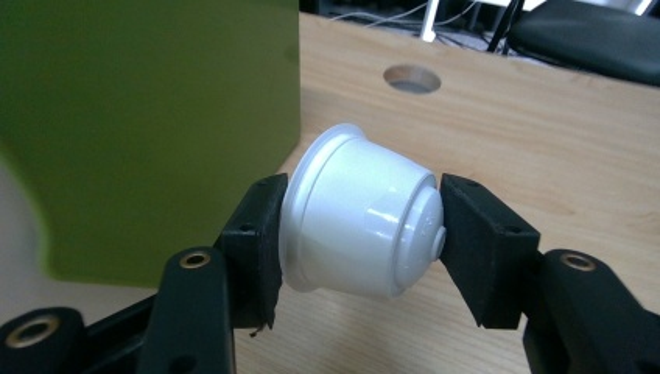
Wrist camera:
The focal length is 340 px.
the white coffee capsule depth estimate	84 millimetres
the white coffee capsule - width	43 millimetres
